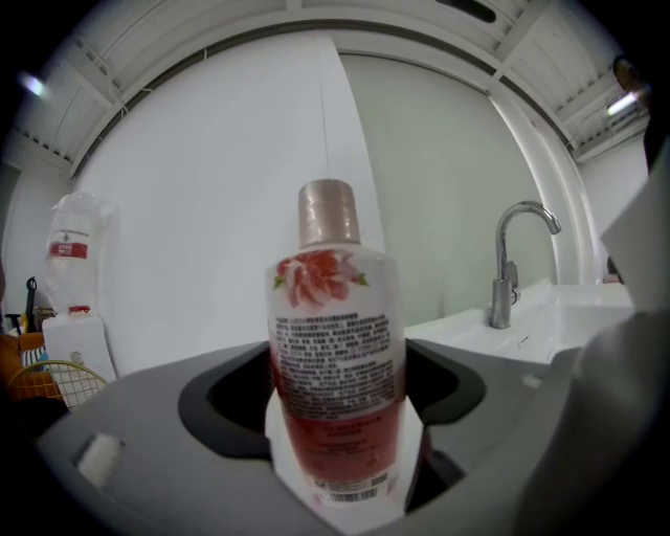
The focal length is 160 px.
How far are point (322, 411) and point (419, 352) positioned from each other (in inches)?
2.38

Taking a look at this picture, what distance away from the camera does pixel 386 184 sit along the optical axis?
0.464 m

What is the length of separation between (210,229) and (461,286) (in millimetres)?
725

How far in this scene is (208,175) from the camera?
29.2 cm

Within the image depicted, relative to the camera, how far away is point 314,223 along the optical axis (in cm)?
6.9

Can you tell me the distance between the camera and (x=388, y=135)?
489 mm

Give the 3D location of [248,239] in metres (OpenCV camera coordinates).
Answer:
(-0.175, -0.053, 0.285)

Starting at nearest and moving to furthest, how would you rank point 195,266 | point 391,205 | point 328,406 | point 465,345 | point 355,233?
point 328,406, point 355,233, point 465,345, point 195,266, point 391,205

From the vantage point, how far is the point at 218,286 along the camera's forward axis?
0.274 meters

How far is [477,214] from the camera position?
487 millimetres

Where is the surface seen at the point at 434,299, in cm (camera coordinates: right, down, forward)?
(30.3, 10.6, 44.0)

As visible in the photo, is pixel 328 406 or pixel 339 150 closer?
pixel 328 406

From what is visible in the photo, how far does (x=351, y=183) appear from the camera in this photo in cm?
30.3

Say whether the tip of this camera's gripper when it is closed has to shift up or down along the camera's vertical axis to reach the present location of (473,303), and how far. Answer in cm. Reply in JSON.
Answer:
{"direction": "down", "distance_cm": 7.8}

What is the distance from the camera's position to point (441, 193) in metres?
0.479

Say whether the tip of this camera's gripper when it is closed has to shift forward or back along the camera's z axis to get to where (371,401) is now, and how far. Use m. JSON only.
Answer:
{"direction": "back", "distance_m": 0.059}

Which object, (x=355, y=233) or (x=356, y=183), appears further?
(x=356, y=183)

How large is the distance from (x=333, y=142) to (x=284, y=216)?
211mm

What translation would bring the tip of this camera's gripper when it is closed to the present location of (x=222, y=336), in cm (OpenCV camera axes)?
(-24.1, 9.0, 15.3)

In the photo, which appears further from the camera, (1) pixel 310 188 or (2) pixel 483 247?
(2) pixel 483 247

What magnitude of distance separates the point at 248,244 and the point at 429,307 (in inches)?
20.10

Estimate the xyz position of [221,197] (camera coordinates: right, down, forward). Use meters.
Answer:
(-0.259, -0.154, 0.290)

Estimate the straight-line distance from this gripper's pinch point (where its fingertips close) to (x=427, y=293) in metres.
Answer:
0.425

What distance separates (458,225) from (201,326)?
0.795m

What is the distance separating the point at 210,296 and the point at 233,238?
131mm

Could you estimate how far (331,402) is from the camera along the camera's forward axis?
0.174 feet

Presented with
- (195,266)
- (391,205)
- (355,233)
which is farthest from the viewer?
(391,205)
